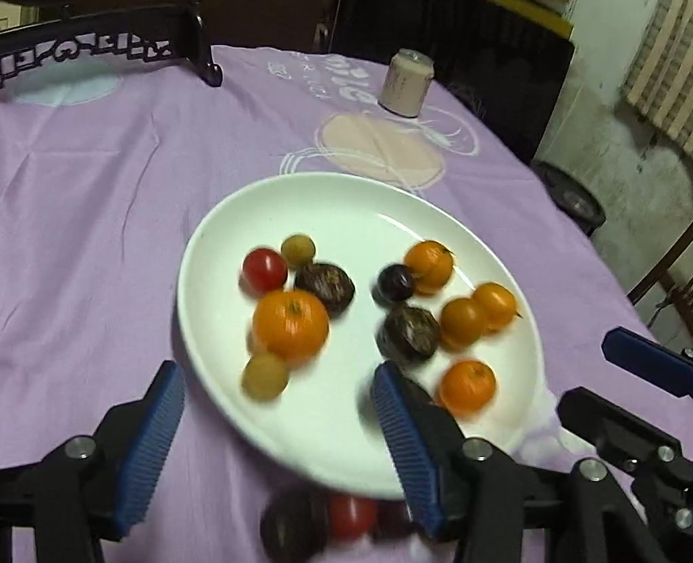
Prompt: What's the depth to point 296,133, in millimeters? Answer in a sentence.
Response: As far as I can tell, point 296,133 is 440 mm from the camera.

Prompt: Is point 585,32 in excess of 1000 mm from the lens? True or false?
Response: true

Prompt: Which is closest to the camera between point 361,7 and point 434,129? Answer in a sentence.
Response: Of point 361,7 and point 434,129, the lower depth value goes to point 434,129.

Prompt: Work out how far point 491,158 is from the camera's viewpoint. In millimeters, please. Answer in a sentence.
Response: The distance from the camera to point 491,158 is 540 mm.

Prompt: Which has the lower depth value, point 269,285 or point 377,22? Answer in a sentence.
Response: Of point 377,22 and point 269,285, the one nearer the lens is point 269,285.

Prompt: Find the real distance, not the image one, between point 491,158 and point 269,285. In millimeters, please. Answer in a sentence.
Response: The real-world distance between point 491,158 and point 269,285 is approximately 418 mm.

